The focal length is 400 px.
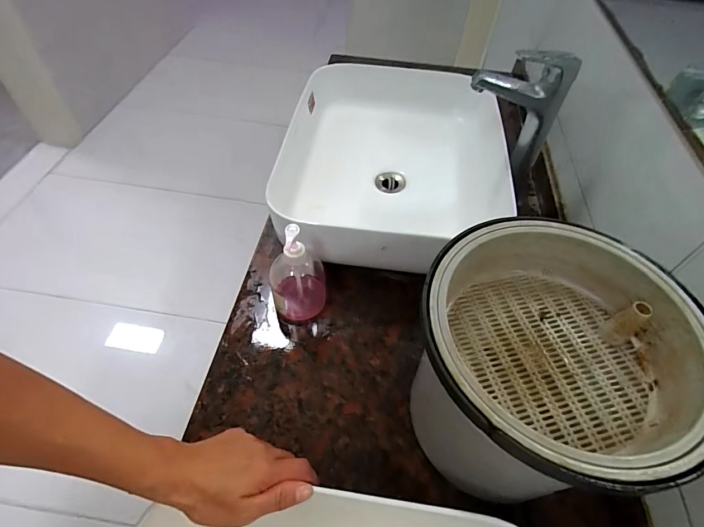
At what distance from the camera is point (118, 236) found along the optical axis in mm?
1915

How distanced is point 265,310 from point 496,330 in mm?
371

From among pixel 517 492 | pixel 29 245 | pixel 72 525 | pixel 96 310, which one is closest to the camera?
pixel 517 492

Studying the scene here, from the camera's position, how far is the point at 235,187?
1.802m

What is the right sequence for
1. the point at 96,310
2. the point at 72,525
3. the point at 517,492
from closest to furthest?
the point at 517,492, the point at 72,525, the point at 96,310

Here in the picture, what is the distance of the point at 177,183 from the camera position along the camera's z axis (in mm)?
1805

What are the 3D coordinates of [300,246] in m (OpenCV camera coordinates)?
(-0.071, -0.024, 0.557)

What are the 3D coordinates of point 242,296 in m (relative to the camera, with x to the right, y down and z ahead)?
(-0.182, 0.054, 0.663)

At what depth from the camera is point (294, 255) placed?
0.555 meters

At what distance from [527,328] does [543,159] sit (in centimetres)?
59.0

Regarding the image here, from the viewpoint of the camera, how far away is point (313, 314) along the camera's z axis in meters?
0.643

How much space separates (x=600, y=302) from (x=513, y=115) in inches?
31.89

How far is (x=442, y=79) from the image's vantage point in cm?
90.1

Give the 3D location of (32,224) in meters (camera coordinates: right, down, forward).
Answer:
(-1.457, -0.177, 1.826)

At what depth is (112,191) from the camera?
1827 mm

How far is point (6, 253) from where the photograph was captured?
1.786 m

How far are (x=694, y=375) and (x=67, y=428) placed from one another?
1.659 ft

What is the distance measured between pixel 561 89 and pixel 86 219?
2008 millimetres

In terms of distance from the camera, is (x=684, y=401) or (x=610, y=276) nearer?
(x=684, y=401)

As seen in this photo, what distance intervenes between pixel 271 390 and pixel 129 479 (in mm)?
258

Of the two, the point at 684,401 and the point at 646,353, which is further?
the point at 646,353

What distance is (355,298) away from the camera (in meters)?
0.678
